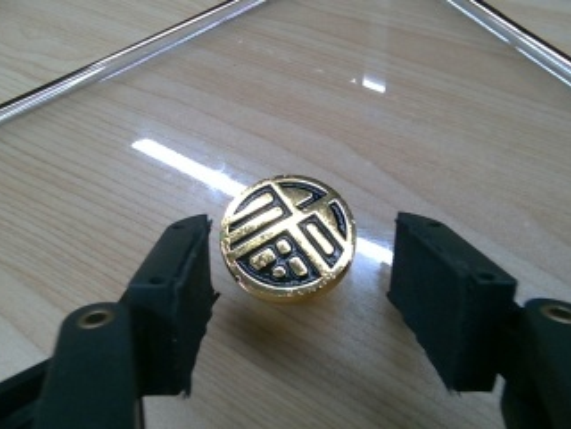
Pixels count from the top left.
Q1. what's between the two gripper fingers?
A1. A round gold piece with a black character design is between them.

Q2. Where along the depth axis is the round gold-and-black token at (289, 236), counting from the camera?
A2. 3.6 inches

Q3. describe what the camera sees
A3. A black two-fingered gripper is open around a round gold piece with a black-filled character design, on a shiny pale wood-grain surface with metal rails behind.

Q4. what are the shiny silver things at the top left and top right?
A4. They look like polished metal rods or rails.

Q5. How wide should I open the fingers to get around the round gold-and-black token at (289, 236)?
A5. 1.2 inches

